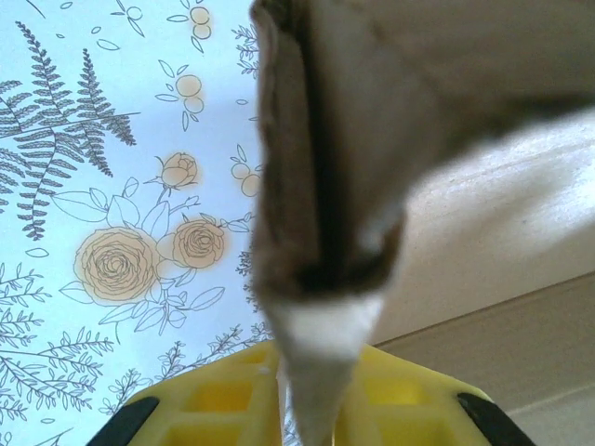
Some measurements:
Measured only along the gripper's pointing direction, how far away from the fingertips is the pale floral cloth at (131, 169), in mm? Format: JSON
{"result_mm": 107}
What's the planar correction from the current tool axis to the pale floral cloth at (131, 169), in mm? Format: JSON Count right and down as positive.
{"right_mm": -88, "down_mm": -17}
